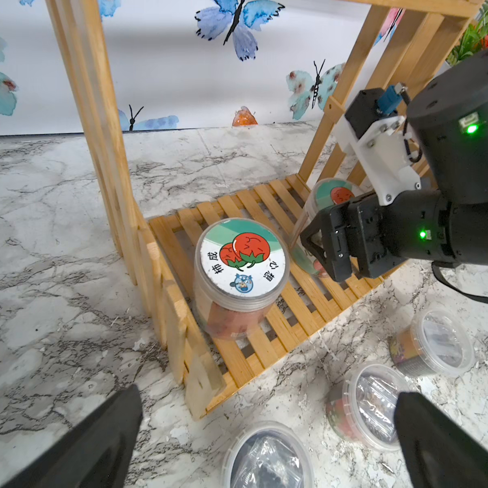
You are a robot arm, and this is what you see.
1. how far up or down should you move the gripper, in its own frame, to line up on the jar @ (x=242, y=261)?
It's 2.6 centimeters down in the gripper's frame.
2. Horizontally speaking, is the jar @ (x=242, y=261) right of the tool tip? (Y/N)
N.
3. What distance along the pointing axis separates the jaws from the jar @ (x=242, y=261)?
Around 14.0 centimeters forward.
